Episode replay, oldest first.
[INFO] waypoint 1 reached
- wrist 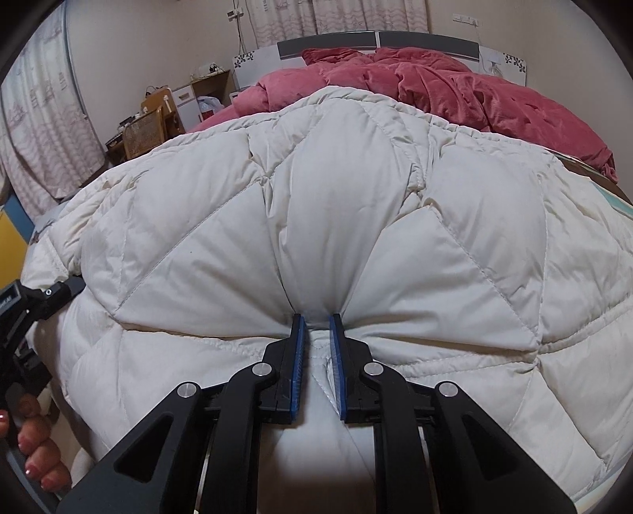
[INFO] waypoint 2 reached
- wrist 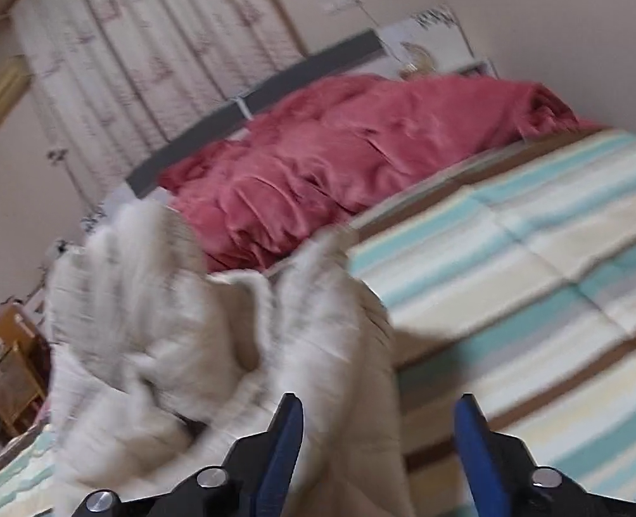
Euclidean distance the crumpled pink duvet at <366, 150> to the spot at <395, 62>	1955 millimetres
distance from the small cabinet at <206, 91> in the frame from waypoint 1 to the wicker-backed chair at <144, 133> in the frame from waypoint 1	1206 millimetres
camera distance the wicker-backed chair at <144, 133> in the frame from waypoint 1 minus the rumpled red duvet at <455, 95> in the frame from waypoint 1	757 millimetres
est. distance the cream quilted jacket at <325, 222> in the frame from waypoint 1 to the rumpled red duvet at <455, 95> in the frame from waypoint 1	584 millimetres
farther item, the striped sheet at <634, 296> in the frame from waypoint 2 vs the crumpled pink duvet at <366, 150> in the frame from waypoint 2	the crumpled pink duvet
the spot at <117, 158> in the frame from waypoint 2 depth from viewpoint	2466 millimetres
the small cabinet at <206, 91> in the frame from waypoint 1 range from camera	1908 millimetres
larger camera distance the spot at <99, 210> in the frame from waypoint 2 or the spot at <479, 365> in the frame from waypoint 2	the spot at <99, 210> in the frame from waypoint 2
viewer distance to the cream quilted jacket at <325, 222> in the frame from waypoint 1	112 millimetres
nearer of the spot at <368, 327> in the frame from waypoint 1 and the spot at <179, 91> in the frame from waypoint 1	the spot at <368, 327> in the frame from waypoint 1
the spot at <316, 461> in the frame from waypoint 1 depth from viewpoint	59 millimetres
